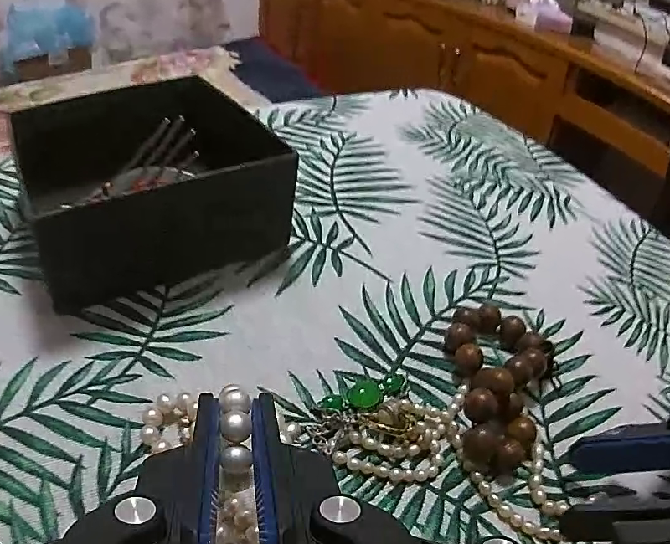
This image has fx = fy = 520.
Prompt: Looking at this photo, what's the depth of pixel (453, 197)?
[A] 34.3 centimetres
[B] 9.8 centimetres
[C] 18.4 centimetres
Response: A

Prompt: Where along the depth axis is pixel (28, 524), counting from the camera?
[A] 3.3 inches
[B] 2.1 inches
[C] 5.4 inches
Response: C

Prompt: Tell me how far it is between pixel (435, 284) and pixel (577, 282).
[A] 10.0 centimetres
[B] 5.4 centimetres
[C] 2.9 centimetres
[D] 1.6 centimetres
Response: A

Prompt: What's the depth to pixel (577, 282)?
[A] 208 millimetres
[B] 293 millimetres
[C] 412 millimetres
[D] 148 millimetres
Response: B

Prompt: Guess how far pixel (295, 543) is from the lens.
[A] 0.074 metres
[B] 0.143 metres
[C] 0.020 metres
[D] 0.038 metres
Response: A

